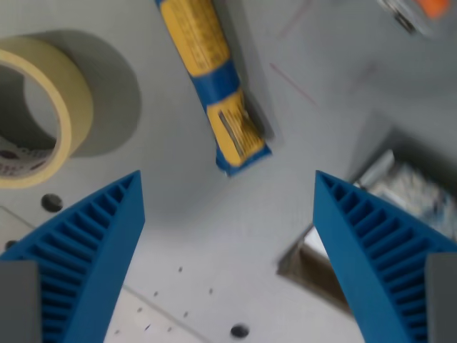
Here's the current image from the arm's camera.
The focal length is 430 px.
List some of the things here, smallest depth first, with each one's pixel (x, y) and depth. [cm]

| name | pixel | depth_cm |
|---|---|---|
| yellow blue tube package | [195, 28] | 27.2 |
| beige masking tape roll | [70, 96] | 28.8 |

